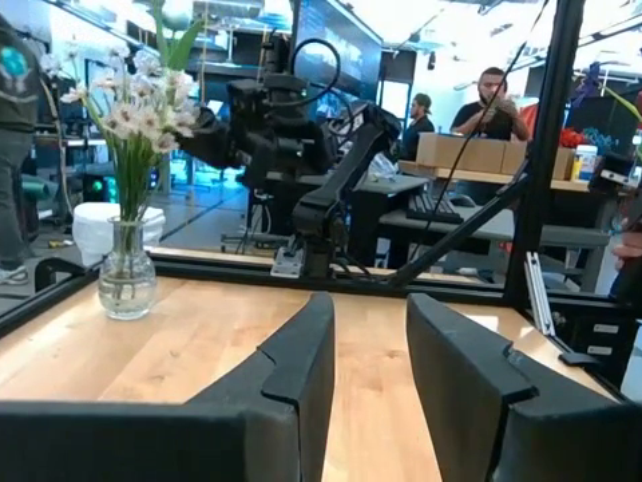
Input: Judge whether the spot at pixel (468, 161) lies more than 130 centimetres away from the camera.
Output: Yes.
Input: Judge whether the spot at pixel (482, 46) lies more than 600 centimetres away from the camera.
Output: No.
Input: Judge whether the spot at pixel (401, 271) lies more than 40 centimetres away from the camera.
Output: Yes.
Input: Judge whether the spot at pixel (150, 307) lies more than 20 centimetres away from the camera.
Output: Yes.
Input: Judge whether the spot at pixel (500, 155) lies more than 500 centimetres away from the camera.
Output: No.
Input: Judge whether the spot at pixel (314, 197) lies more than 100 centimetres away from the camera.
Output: No.
